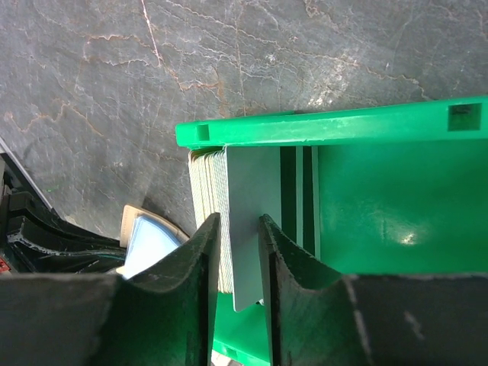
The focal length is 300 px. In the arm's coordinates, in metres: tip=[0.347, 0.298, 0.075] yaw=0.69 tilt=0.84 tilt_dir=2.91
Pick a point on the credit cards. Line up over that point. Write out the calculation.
Credit cards: at (248, 191)
Spot straight below the gripper: (238, 219)
Gap right in the image: about 0.004 m
Gap up in the image: about 0.015 m
Image right, in the arm's axes = (cos(yaw), sin(yaw)) = (cos(0.69), sin(0.69)) = (0.771, 0.637)
Image up, in the arm's axes = (-sin(yaw), cos(yaw)) = (-0.637, 0.771)
Move = gap right * image right + gap up * image up = 0.004 * (0.771, 0.637) + 0.015 * (-0.637, 0.771) = (-0.006, 0.014) m
Target = tip + move = (0.347, 0.298) + (-0.006, 0.014) = (0.341, 0.312) m
Length of the move = sqrt((-0.006)^2 + 0.014^2) = 0.015 m
Lined up to begin with (within 0.02 m)? 0.015 < 0.02, so yes
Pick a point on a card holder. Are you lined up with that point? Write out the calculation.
Card holder: at (145, 229)
Spot straight below the gripper: (238, 219)
Gap right in the image: about -0.141 m
Gap up in the image: about -0.056 m
Image right, in the arm's axes = (cos(yaw), sin(yaw)) = (cos(0.69), sin(0.69)) = (0.771, 0.637)
Image up, in the arm's axes = (-sin(yaw), cos(yaw)) = (-0.637, 0.771)
Move = gap right * image right + gap up * image up = -0.141 * (0.771, 0.637) + (-0.056) * (-0.637, 0.771) = (-0.073, -0.133) m
Target = tip + move = (0.347, 0.298) + (-0.073, -0.133) = (0.274, 0.165) m
Length of the move = sqrt((-0.073)^2 + (-0.133)^2) = 0.152 m
Lined up (within 0.02 m)? 0.152 >= 0.02, so no
